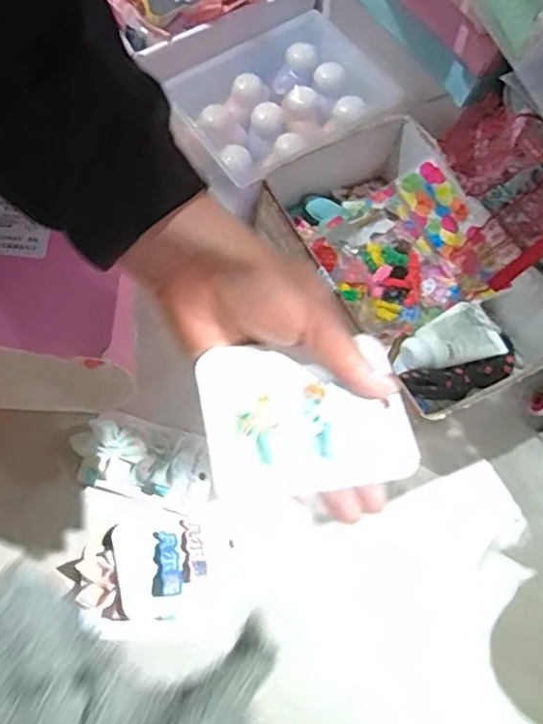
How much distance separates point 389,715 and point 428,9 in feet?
1.641

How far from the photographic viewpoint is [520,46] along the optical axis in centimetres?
37.0

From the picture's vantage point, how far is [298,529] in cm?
49.7

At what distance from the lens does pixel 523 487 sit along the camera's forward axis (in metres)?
0.527

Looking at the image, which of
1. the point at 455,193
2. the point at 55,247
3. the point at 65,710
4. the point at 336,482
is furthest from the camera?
the point at 455,193

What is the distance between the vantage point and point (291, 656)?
1.546ft

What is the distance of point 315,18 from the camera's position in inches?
22.18

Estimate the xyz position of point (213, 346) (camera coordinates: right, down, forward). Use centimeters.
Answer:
(-3.0, -1.0, 29.3)

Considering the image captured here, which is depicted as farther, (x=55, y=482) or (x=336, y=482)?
(x=55, y=482)

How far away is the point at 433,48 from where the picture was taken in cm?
47.0

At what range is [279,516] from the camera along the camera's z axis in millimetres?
494

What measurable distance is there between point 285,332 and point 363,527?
0.264 meters

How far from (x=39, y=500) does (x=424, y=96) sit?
1.541 feet

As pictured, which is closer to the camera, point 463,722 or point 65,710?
point 65,710

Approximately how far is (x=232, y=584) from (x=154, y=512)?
0.077 metres

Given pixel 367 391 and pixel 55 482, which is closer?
pixel 367 391

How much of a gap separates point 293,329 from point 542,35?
24.3 centimetres

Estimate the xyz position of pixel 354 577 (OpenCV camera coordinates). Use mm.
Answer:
(54, 153, 495)

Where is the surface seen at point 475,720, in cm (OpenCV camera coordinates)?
(12.8, 23.1, 47.4)

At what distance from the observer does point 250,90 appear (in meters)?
0.554

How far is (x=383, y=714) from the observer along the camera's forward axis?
469 mm

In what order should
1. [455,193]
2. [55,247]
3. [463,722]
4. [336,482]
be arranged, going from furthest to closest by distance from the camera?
[455,193] > [463,722] > [55,247] > [336,482]

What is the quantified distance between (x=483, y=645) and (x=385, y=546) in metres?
0.086
